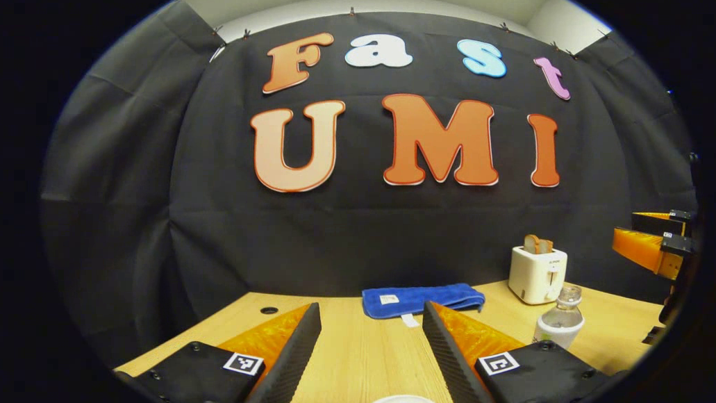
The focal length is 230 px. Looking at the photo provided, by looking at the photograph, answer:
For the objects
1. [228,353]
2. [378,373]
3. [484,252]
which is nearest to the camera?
[228,353]

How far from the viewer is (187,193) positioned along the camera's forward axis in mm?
585

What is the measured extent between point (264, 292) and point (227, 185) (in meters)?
0.42

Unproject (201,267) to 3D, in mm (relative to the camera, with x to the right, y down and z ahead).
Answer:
(-544, 248, 594)

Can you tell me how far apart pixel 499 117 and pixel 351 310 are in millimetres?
832

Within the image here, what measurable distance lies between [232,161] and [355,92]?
1.517 ft

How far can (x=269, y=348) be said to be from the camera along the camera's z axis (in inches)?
3.17

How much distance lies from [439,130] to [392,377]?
69.5cm

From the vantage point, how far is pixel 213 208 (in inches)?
24.22

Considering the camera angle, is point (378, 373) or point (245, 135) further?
point (245, 135)

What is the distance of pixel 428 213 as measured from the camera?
61.3cm

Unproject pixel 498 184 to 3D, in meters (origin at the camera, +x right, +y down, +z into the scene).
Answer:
(0.421, -0.064, 0.574)

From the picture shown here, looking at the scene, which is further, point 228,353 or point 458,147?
point 458,147

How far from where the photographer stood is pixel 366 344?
0.38 metres

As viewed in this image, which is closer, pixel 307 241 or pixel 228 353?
pixel 228 353

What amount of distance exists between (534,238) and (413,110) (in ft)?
1.81

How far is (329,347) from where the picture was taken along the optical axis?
0.37 metres

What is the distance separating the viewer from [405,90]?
2.043 ft

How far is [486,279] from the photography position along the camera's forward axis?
0.59 m

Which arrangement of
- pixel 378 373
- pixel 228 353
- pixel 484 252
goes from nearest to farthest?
pixel 228 353 < pixel 378 373 < pixel 484 252

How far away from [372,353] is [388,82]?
2.745 feet

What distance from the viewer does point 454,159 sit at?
595mm

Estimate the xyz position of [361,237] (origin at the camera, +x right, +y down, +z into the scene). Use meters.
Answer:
(0.010, 0.118, 0.639)
